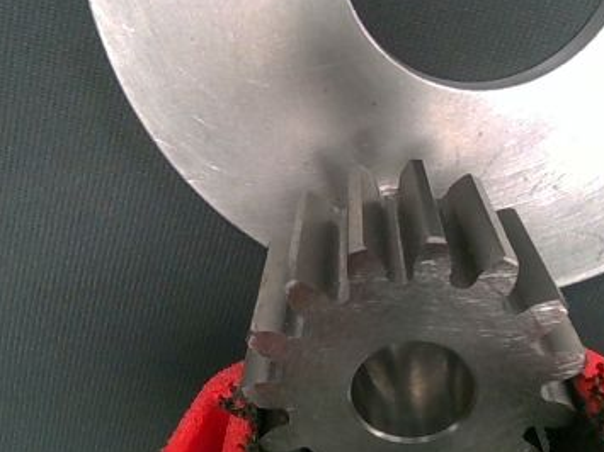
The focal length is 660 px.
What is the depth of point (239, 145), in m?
0.119
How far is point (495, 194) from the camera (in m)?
0.123
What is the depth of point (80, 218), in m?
0.131
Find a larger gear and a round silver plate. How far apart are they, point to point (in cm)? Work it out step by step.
Larger gear: pixel (421, 284), depth ≈ 7.3 cm
Round silver plate: pixel (250, 72), depth ≈ 11.4 cm
Gap across the image ≈ 4.0 cm
Depth gap = 11.4 - 7.3 = 4.1 cm
Total distance = √(gap across the image² + depth gap²) = √(4.0² + 4.1²) = 5.7 cm
